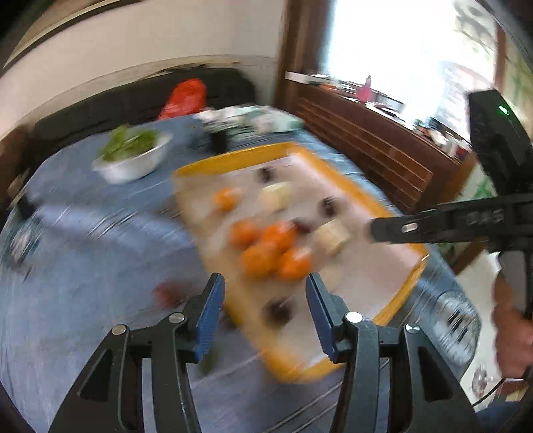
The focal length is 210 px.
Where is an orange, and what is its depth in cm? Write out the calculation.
Position in the image: (282, 233)
Edge pixels: (268, 226), (294, 242)
Apparent size = sqrt((294 - 268)^2 + (242 - 226)^2) = 31 px
Real size: about 3.5 cm
Depth = focal length * real size / apparent size = 210 * 3.5 / 31 = 23.7 cm
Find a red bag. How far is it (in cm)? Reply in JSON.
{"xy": [187, 97], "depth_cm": 84.0}
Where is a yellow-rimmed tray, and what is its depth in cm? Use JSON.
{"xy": [374, 277], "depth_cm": 22.7}
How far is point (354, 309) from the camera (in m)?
0.198
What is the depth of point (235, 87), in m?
1.281
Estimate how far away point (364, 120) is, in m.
0.818
